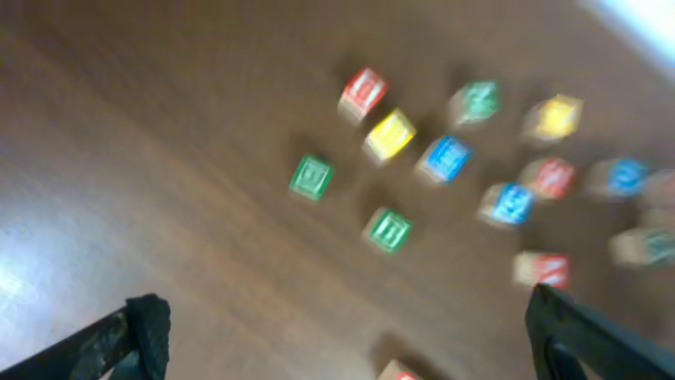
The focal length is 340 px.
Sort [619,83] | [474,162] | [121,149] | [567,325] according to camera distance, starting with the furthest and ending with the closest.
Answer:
[619,83], [474,162], [121,149], [567,325]

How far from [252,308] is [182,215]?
0.364 feet

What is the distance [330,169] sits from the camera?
312 millimetres

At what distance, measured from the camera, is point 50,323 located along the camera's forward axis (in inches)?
12.14

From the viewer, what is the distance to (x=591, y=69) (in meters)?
0.380

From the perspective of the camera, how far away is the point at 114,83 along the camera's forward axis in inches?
12.74

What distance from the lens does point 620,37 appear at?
38.6cm

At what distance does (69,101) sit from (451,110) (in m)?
0.375

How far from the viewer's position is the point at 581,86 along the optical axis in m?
0.378

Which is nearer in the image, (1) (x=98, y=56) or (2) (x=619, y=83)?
(1) (x=98, y=56)

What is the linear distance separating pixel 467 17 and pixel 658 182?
0.888ft

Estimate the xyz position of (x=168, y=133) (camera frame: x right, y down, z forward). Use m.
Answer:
(-0.163, -0.055, 0.327)

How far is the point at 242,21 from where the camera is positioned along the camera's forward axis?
34.0 cm

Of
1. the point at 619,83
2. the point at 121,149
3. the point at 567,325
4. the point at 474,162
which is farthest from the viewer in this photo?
the point at 619,83

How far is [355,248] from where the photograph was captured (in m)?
0.342

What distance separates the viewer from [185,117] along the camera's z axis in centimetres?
32.9

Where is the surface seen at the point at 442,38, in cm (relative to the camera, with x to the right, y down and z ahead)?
(11.1, -16.2, 36.3)

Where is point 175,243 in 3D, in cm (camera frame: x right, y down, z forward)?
(-15.4, 5.0, 32.3)

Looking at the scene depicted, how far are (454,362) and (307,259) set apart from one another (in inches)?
7.28

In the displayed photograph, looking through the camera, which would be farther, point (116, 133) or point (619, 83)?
point (619, 83)

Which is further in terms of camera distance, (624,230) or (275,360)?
(624,230)

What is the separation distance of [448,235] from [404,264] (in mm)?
55

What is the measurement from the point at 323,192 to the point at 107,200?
7.99 inches
